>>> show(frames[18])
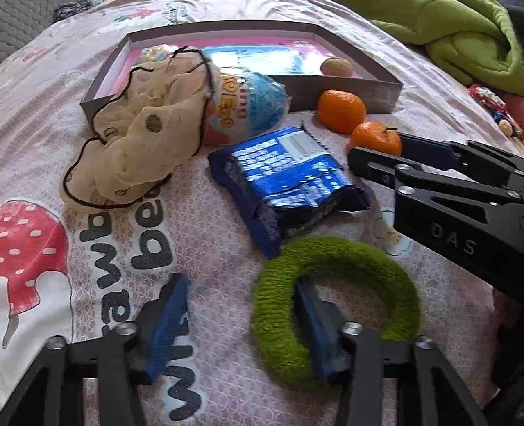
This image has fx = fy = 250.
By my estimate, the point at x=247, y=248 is 12.4 cm from the camera.
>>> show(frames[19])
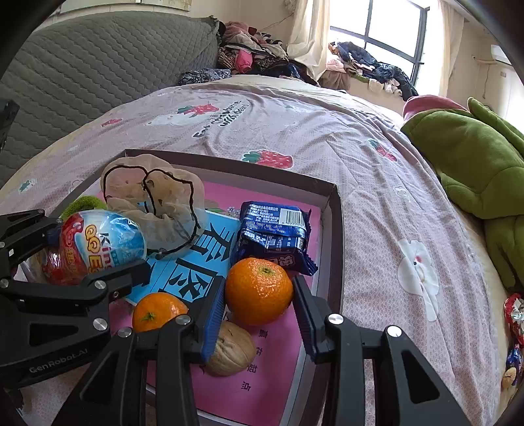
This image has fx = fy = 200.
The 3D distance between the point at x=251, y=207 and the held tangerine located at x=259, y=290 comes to 8.5 cm.
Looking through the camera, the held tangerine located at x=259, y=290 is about 10.3 cm away.
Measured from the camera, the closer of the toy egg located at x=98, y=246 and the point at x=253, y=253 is the toy egg located at x=98, y=246.
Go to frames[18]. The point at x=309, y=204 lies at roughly 11.4 cm from the camera.
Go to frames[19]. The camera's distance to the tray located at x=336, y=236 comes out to 15.9 cm.
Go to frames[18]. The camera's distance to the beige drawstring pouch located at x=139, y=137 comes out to 9.9 cm.
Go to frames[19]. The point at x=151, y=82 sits 72.6 cm from the camera.
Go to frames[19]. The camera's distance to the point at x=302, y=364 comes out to 10.5 cm.
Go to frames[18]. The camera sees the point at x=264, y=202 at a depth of 11.3 cm.
